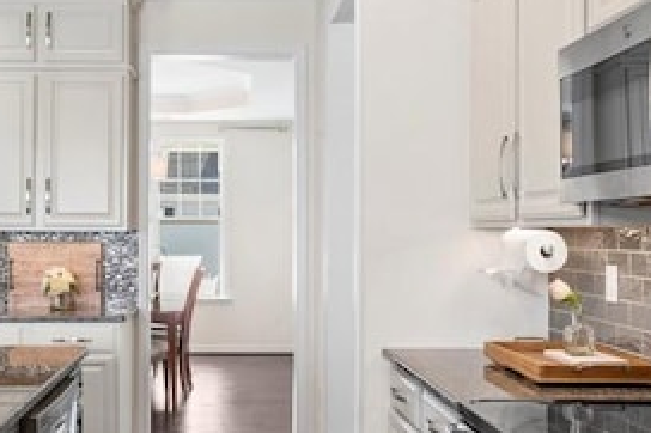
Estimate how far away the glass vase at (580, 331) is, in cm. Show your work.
Opposite edges: (578, 308), (578, 356)
Real span ≈ 14.4 cm
Span in pixels = 356 - 308 = 48 px
Focal length ≈ 810 px
Distance from the camera = focal length * real span / span in pixels = 810 * 14.4 / 48 = 243.0 cm
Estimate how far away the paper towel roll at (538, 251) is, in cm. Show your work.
Opposite edges: (503, 247), (568, 247)
Real span ≈ 20.3 cm
Span in pixels = 568 - 503 = 65 px
Distance from the camera = focal length * real span / span in pixels = 810 * 20.3 / 65 = 253.0 cm
